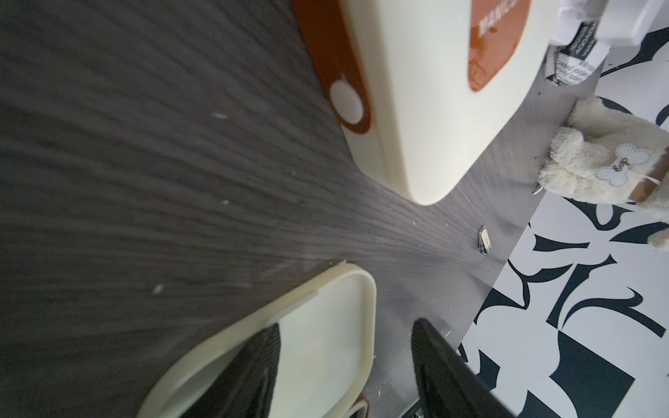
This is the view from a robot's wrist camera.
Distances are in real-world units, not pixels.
Q: dist the point at (414, 108) to the point at (569, 109)? Tell me briefly.
A: approx 48.6 centimetres
Q: dist the point at (586, 100) to the point at (241, 389)? Tell me briefly.
A: approx 56.7 centimetres
Q: dist the point at (509, 284) to the point at (275, 162)? Tell me briefly.
A: approx 81.9 centimetres
Q: Let me know the depth of the point at (241, 389). Answer in a sentence.
A: That's 6.4 centimetres.
Q: Give me the depth of the point at (275, 162). Tell me briefly.
A: Roughly 7.1 centimetres from the viewpoint.
Q: Which of the point at (301, 163) and the point at (509, 284) is the camera farther from? Answer in a sentence.
A: The point at (509, 284) is farther.
Q: Give me the range from the camera to the point at (569, 109). Tell me briefly.
A: Somewhere near 37.7 centimetres.
Q: I'd like the distance from the camera to the point at (414, 108). Tell me briefly.
A: About 6.1 centimetres from the camera.
